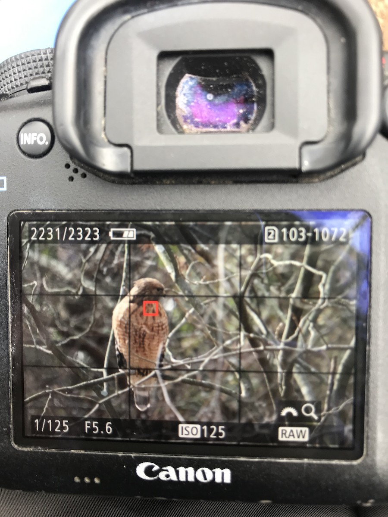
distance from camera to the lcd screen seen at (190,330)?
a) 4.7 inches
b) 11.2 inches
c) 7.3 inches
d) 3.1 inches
a
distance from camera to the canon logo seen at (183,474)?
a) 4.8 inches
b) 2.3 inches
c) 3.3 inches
a
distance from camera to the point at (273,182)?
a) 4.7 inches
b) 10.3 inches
a
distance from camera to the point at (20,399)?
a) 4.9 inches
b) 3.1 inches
a
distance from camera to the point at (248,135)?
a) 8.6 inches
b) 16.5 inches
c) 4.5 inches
c
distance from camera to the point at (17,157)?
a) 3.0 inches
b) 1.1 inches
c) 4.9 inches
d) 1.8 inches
c
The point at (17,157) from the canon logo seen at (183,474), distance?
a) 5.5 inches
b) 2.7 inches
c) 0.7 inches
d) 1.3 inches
b
